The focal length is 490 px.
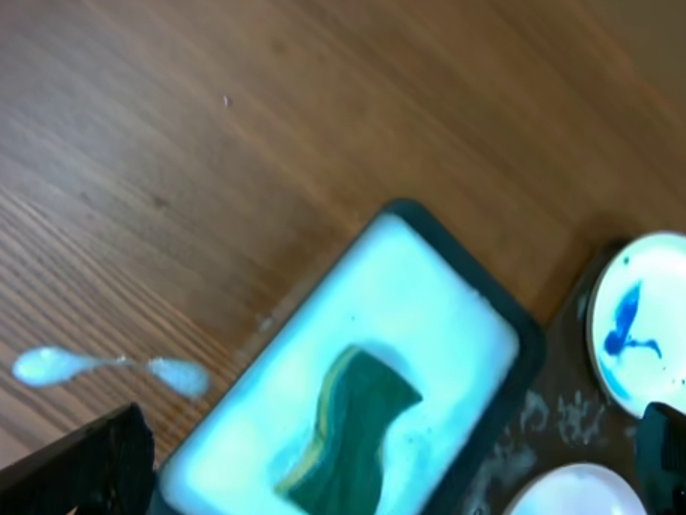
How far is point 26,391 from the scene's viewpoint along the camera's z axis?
315 mm

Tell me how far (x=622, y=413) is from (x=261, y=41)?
469 mm

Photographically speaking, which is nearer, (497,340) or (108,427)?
(108,427)

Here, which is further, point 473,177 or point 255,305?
point 473,177

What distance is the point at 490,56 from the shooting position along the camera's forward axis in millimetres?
453

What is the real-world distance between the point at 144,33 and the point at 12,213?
0.15m

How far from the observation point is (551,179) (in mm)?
459

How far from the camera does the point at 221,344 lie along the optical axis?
0.35m

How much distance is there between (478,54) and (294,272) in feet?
0.89

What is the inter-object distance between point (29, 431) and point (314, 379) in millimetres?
175

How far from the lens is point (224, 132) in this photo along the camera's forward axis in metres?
0.37

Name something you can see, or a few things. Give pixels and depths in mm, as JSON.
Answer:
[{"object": "green sponge", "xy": [350, 436], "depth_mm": 361}]

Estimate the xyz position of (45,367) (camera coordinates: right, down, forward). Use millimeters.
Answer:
(-181, 67, 319)

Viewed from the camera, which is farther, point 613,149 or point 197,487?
point 613,149

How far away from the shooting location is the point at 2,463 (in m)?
0.31

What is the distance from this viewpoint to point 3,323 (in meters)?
0.32

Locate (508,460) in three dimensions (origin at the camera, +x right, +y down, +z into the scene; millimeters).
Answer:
(143, 175, 406)

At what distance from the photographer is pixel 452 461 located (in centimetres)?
38.4
